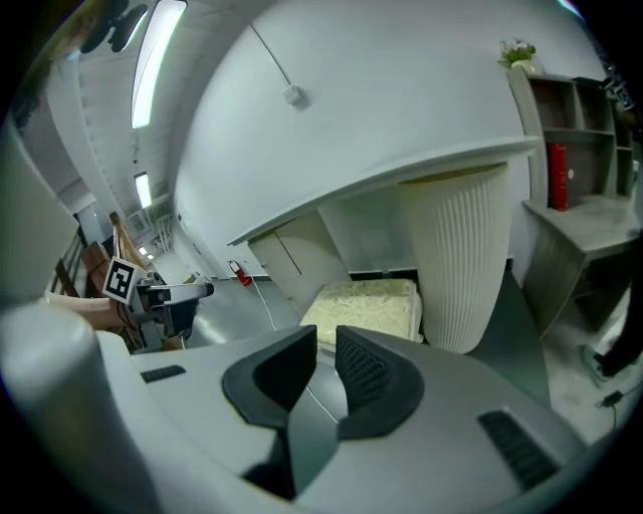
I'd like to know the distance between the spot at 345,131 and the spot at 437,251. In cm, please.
72.7 cm.

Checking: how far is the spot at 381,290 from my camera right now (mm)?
453 mm.

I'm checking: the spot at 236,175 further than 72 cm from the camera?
Yes.

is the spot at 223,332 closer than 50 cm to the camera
No.

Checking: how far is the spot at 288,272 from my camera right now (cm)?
67.4 cm.

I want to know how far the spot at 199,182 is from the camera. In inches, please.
57.6 in.

